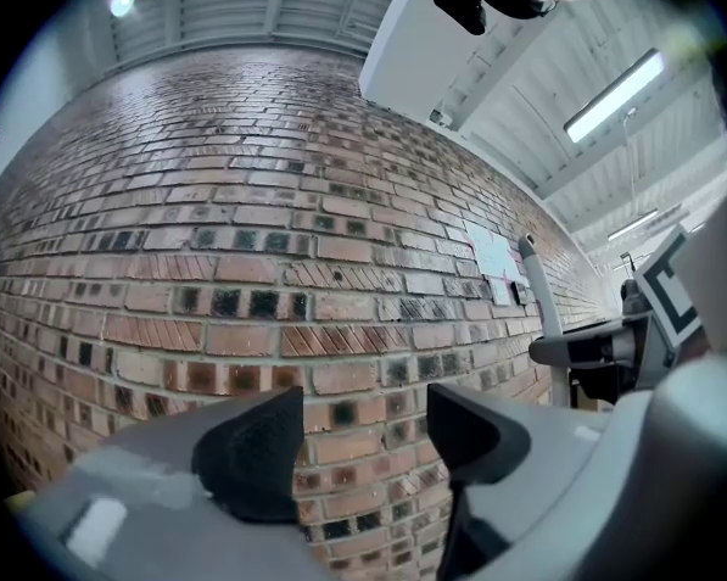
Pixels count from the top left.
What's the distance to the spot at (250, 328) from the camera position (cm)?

26.6 cm

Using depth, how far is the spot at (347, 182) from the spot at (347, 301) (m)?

0.328 m

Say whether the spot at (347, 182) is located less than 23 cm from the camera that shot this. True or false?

False

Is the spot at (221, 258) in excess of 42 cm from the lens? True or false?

False

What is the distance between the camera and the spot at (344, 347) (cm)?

30.7 cm

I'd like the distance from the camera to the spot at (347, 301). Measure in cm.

33.9 cm

